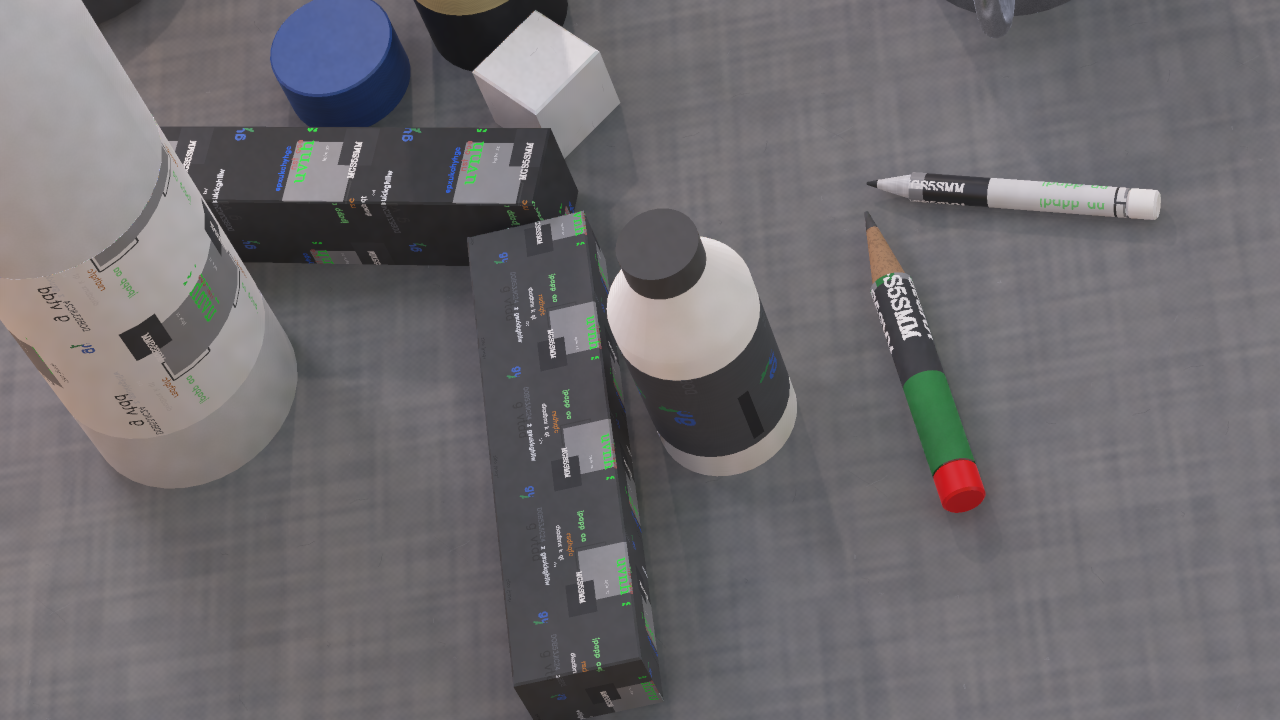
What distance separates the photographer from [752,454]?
1.221 meters

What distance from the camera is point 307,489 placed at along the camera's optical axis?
1.271 m

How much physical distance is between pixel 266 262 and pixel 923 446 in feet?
0.973

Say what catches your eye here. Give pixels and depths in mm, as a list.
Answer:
- box [562,473]: 1203 mm

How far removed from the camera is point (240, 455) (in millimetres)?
1278

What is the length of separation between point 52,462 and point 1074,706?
42.7 cm

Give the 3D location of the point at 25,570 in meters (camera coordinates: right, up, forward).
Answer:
(-0.242, -0.083, 1.282)

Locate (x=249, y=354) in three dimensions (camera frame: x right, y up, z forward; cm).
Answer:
(-15.0, 0.2, 125.3)

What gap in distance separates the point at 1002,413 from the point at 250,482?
0.296 meters

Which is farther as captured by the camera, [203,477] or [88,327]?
[203,477]

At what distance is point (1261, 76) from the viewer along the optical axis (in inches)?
49.91

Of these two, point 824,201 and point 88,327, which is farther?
point 824,201

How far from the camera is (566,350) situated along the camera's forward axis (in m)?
1.231

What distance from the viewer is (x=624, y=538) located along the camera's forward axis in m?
1.183

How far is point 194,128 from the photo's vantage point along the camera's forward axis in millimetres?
1318

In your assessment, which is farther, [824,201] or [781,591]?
[824,201]

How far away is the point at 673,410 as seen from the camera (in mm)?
1193

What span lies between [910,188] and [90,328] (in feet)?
1.052
